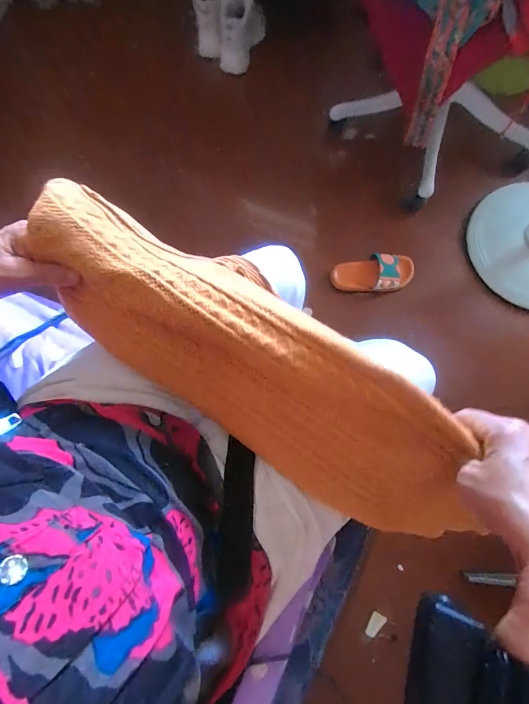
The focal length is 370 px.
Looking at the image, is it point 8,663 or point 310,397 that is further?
point 310,397

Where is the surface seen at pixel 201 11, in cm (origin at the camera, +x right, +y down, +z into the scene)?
(-18.9, -101.9, 111.0)

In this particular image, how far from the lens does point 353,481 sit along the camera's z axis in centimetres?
36.8

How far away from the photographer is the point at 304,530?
15.21 inches

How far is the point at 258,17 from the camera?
3.597 ft

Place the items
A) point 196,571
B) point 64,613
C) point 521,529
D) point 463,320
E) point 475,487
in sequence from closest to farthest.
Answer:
point 64,613 → point 521,529 → point 475,487 → point 196,571 → point 463,320

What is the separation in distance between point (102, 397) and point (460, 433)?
33.7 centimetres

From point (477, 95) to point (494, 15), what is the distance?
0.499 ft

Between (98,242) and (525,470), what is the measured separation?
0.372m

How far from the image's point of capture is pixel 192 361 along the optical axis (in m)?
0.363

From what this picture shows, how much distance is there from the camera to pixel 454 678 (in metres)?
0.220

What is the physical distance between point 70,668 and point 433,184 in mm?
1201

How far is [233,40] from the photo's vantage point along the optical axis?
1.130 meters

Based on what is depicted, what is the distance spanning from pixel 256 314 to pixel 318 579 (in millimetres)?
361

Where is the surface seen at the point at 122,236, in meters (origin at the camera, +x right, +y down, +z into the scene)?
(-0.134, -0.109, 0.351)

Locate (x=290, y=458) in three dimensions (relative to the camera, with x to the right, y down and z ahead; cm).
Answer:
(2.6, 10.6, 36.9)

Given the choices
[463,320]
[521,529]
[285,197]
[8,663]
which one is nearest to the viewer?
[8,663]

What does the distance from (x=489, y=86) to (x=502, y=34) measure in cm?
9.4

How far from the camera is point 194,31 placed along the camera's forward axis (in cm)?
113.5

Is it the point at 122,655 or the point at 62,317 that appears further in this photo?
the point at 62,317

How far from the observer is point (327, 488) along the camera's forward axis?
37.6 centimetres

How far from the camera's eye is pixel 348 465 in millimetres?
362

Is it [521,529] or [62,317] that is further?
[62,317]
